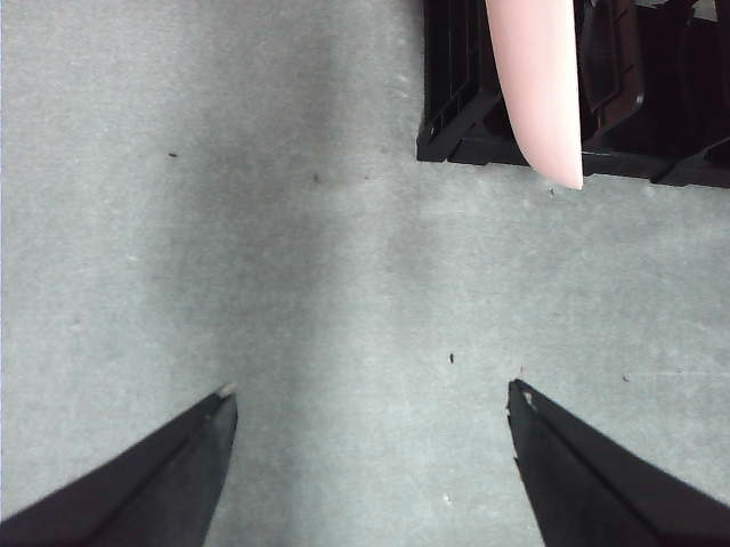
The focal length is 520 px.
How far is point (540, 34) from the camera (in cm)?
17.9
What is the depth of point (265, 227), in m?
0.27
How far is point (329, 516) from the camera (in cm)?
25.4
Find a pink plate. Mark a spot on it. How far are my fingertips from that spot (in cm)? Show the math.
Where the fingertips would meet: at (377, 398), depth: about 12.3 cm
Pink plate: at (534, 80), depth: about 19.0 cm
Forward = object depth - fingertip depth = 19.0 - 12.3 = 6.7 cm
Right of the fingertips: about 5.8 cm
Down from the fingertips: about -10.0 cm
Total distance = sqrt(forward^2 + right^2 + down^2) = sqrt(6.7^2 + 5.8^2 + (-10.0)^2) = 13.4 cm
